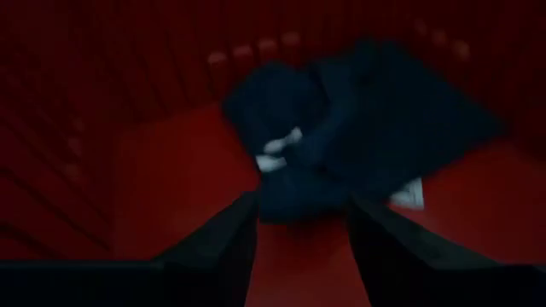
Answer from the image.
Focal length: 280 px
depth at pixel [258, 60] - 27.3cm.
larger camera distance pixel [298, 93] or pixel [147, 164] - Pixel [298, 93].
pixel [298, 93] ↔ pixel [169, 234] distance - 22.0cm.
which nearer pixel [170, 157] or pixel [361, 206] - Pixel [361, 206].
